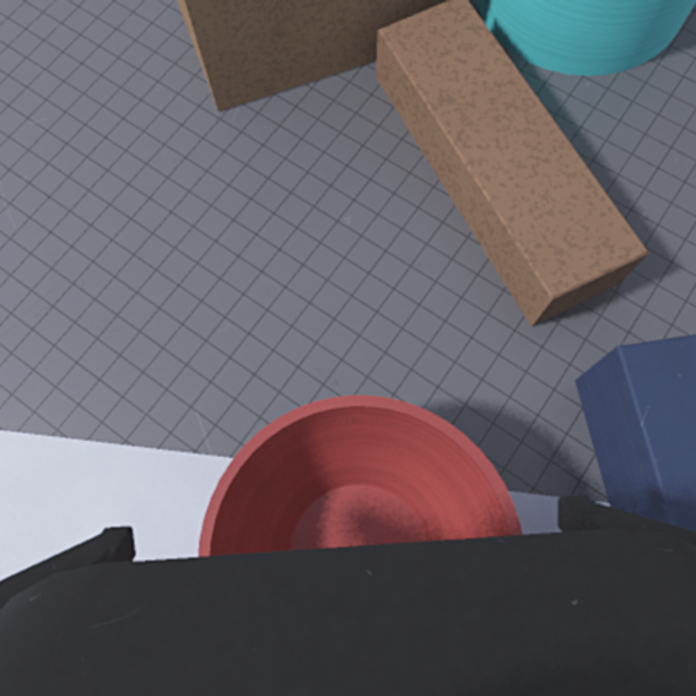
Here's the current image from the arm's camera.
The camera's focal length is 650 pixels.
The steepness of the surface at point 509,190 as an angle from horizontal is 0°.
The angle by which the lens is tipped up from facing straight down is 18°.
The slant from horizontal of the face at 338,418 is 75°.
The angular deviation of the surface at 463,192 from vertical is 0°.
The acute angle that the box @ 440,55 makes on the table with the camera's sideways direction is 64°.
